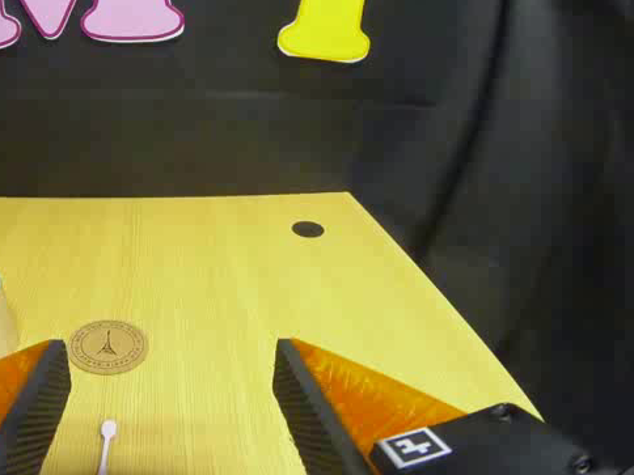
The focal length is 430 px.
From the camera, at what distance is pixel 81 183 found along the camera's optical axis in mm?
643

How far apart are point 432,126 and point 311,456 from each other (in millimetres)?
808

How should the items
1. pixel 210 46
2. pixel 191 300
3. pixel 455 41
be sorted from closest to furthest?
pixel 191 300, pixel 210 46, pixel 455 41

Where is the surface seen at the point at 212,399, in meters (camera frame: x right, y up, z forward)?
(-0.083, -0.176, 0.367)

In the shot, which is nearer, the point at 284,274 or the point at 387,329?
the point at 387,329

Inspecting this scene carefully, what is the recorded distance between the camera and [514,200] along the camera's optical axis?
2.622 ft

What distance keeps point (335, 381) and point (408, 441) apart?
43 mm

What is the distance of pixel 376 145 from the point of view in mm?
798

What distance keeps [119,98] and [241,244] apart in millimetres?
317

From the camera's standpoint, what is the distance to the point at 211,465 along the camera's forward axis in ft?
0.997

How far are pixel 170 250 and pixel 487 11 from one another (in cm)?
78.0

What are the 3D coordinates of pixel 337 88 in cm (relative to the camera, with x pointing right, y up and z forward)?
(4.7, 28.1, 68.6)

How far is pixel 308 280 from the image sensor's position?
0.558 meters

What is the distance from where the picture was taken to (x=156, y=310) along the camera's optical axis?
1.508 feet

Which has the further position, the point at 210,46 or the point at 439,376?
the point at 210,46

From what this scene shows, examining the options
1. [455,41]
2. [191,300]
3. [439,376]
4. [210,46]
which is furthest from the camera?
[455,41]

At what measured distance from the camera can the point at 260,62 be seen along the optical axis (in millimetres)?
607

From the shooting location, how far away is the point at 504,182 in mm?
804

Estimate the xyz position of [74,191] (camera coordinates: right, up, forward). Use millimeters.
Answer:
(-423, 84, 649)

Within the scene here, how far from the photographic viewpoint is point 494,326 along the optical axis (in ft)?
2.818

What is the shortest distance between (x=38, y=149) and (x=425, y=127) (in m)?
0.725

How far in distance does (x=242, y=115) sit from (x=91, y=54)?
10.69 inches

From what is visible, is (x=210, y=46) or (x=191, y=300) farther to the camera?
(x=210, y=46)
